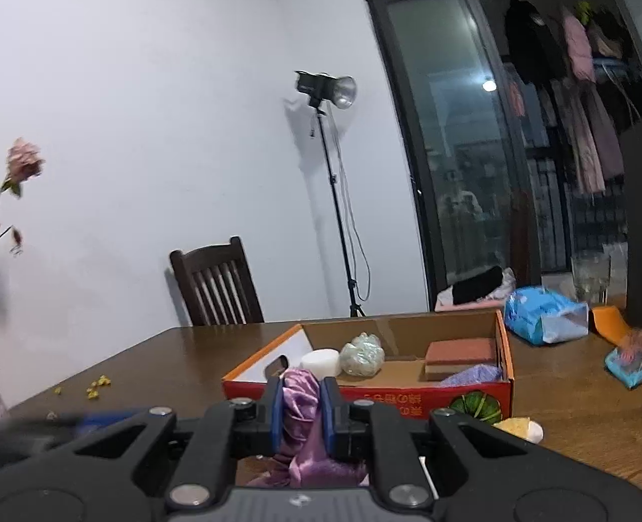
Input: Would the brown wooden tabletop at (x=566, y=417) be farther from the viewpoint than the blue tissue pack at (x=544, y=315)?
Output: no
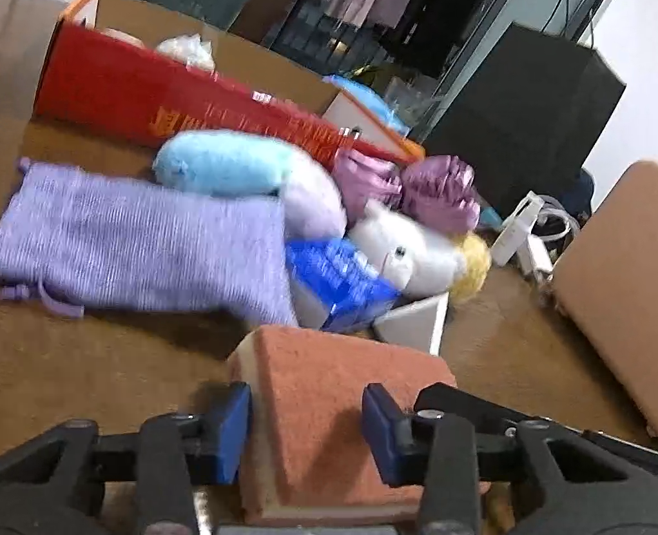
Input: Would the purple knit pouch at (x=145, y=246) be farther from the viewpoint than the spot at (x=611, y=246)?
Output: no
